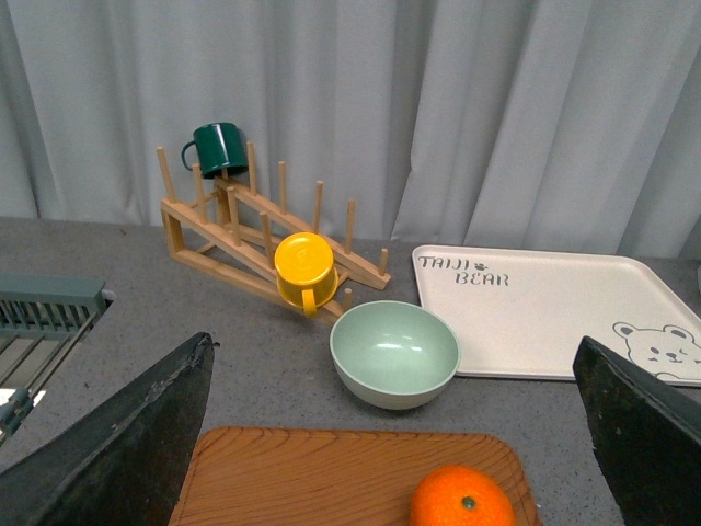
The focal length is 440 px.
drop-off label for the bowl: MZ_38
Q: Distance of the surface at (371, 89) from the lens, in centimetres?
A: 61.0
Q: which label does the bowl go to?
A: MZ_38
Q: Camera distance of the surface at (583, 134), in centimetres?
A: 64.1
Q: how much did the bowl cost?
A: Can't tell from the photo.
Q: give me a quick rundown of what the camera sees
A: A gray tabletop with a wooden rack holding two mugs, a pale green bowl, a cream tray with a bear drawing, and an orange on a brown wooden tray, with a gray curtain behind.
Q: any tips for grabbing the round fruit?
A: Grip gently around its sides, don't squeeze hard.
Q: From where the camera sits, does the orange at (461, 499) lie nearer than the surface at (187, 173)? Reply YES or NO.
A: YES.
